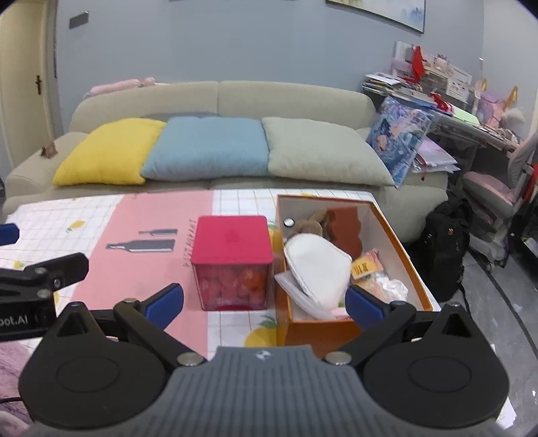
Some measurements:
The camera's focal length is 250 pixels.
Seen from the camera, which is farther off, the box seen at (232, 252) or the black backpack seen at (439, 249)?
black backpack

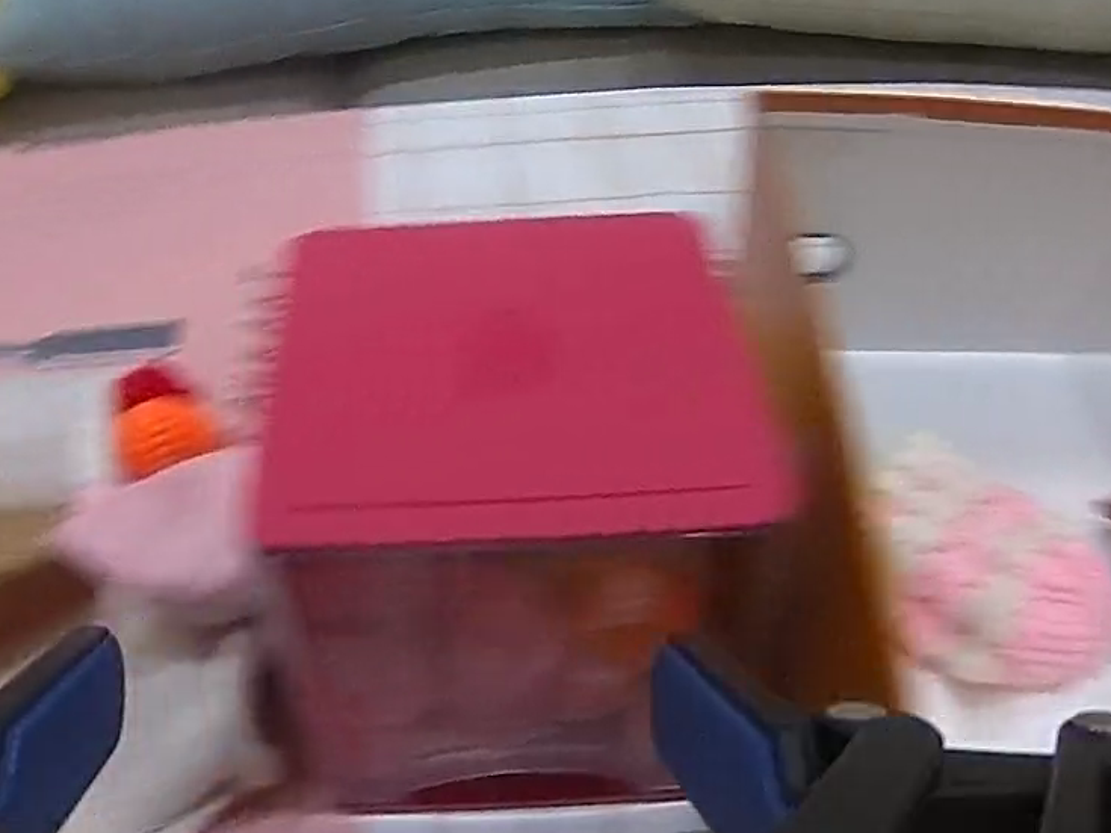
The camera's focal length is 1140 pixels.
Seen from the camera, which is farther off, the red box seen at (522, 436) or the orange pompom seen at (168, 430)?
orange pompom

